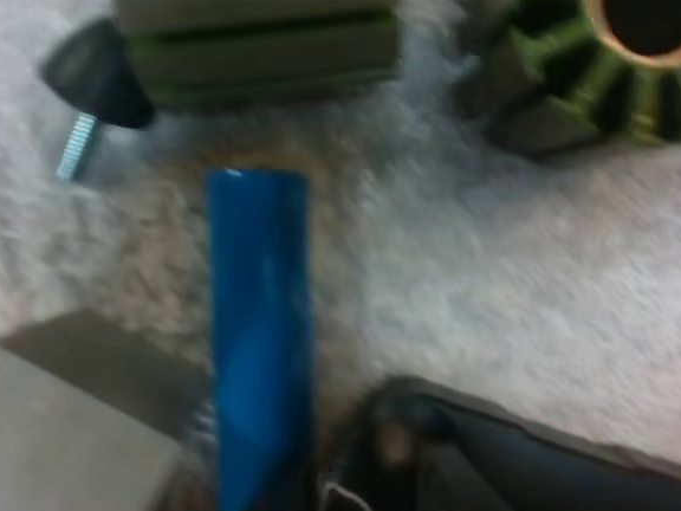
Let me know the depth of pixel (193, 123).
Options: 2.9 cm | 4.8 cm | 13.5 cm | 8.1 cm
13.5 cm
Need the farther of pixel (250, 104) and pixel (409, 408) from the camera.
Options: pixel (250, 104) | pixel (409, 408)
pixel (250, 104)
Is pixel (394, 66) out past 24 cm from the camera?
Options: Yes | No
No
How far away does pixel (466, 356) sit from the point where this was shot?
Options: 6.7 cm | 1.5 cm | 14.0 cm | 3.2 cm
14.0 cm
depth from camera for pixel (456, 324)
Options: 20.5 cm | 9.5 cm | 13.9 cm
13.9 cm
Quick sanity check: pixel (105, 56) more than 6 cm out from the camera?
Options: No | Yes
Yes
